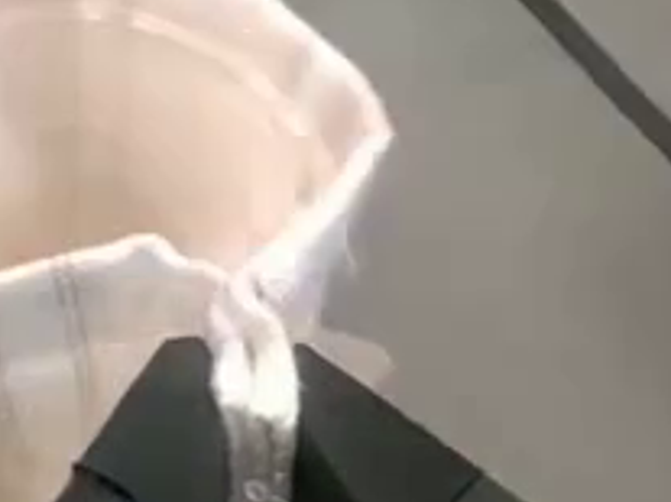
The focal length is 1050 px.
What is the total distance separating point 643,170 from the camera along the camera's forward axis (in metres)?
2.059

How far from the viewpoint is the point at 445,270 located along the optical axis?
1824 millimetres

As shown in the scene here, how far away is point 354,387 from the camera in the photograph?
0.316 ft

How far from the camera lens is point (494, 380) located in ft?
5.558

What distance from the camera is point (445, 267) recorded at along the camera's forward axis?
1.824 metres

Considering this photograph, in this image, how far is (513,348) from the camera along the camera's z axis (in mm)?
1743

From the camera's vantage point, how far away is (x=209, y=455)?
0.079m

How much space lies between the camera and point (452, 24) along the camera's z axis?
226.6cm
